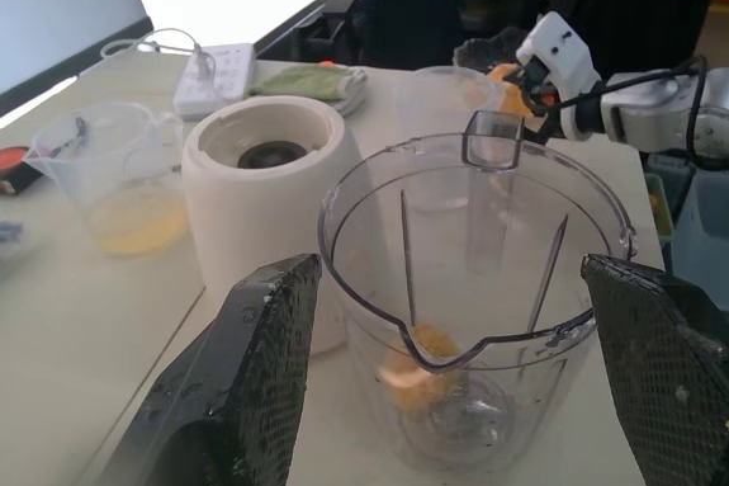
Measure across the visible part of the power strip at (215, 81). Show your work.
Physical span ≈ 9.3 cm
Opposite edges: (179, 84), (251, 79)
Span in the image = √((251 - 179)² + (84 - 79)²) = 72 px
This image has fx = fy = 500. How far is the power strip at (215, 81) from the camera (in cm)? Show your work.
Distance = focal length × physical span / span in the image = 500 × 9.3 / 72 = 64.6 cm
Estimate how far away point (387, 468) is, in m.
0.309
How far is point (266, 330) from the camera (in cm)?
6.7
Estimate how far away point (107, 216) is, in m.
0.428
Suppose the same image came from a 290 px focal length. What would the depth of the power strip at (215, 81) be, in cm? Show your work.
Distance = focal length × physical span / span in the image = 290 × 9.3 / 72 = 37.5 cm
